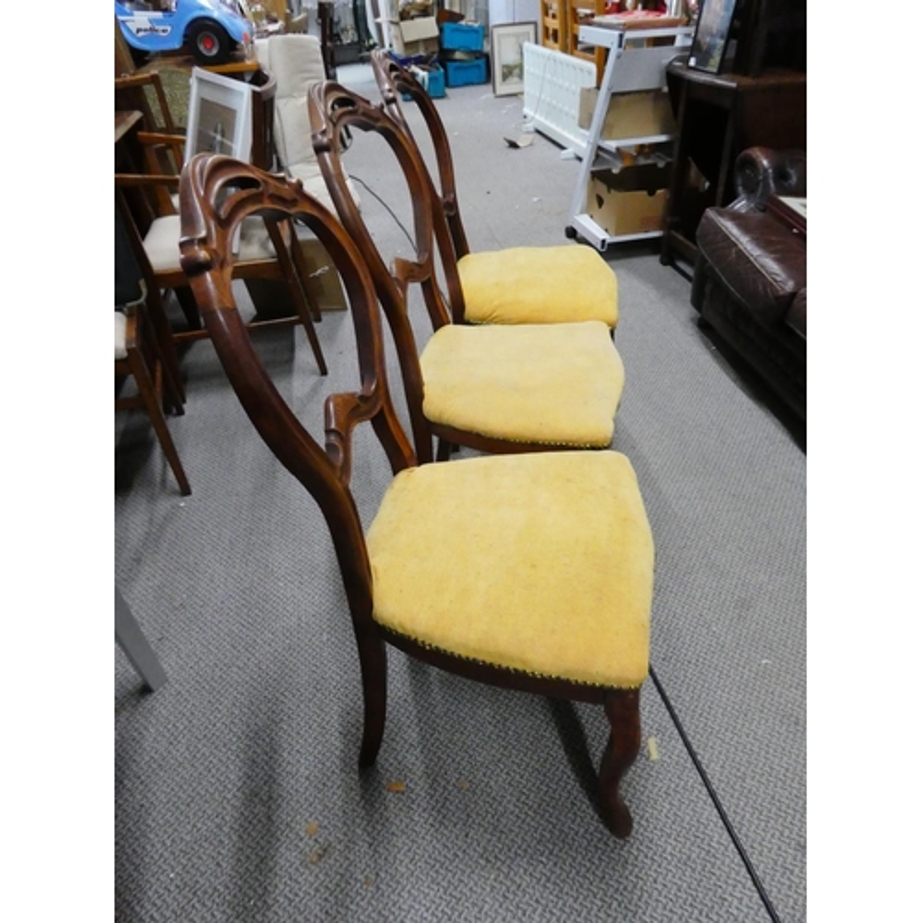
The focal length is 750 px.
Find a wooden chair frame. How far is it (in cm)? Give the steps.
Location: (336, 449)
Opposite edges: (192, 161), (613, 831)
Apparent size = sqrt((613 - 192)^2 + (831 - 161)^2) = 791 px
Physical size ≈ 101.2 cm
Depth = focal length * physical size / apparent size = 750 * 101.2 / 791 = 96.0 cm
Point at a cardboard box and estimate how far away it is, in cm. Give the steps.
Location: (628, 113)
Opposite edges: (578, 109), (672, 117)
Apparent size = sqrt((672 - 578)^2 + (117 - 109)^2) = 94 px
Physical size ≈ 33.7 cm
Depth = focal length * physical size / apparent size = 750 * 33.7 / 94 = 268.9 cm
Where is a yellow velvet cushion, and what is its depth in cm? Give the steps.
Location: (519, 563)
Opposite edges: (371, 530), (652, 589)
Apparent size = sqrt((652 - 371)^2 + (589 - 530)^2) = 287 px
Physical size ≈ 39.5 cm
Depth = focal length * physical size / apparent size = 750 * 39.5 / 287 = 103.2 cm
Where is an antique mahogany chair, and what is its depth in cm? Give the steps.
Location: (453, 521)
Opposite edges: (181, 189), (630, 831)
Apparent size = sqrt((630 - 181)^2 + (831 - 189)^2) = 783 px
Physical size ≈ 106.1 cm
Depth = focal length * physical size / apparent size = 750 * 106.1 / 783 = 101.6 cm
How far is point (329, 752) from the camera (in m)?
1.317
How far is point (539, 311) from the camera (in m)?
1.654
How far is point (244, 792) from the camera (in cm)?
127.5
